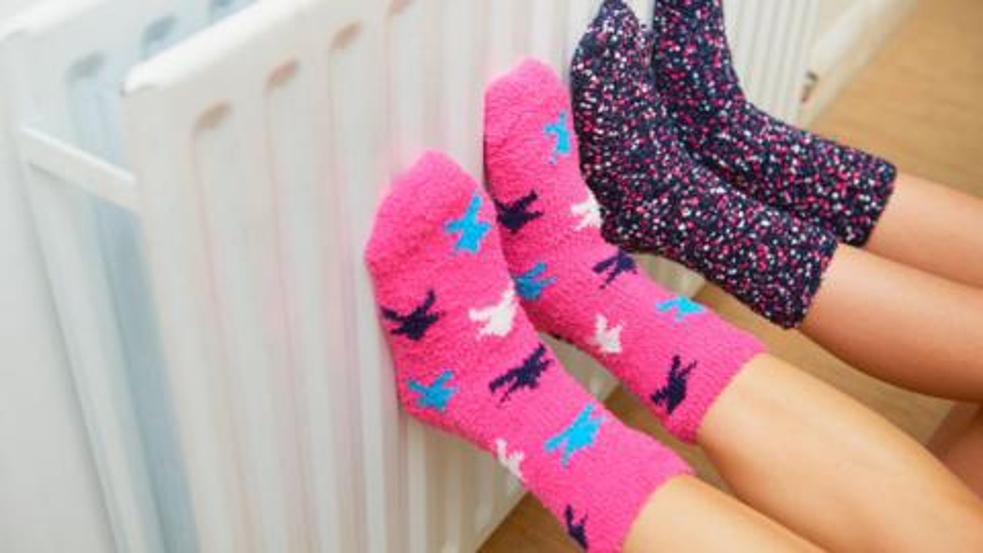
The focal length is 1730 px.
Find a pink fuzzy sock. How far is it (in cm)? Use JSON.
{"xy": [592, 267], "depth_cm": 120.0}
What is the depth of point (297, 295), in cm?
100.7
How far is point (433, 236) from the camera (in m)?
1.081
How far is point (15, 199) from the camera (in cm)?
97.7
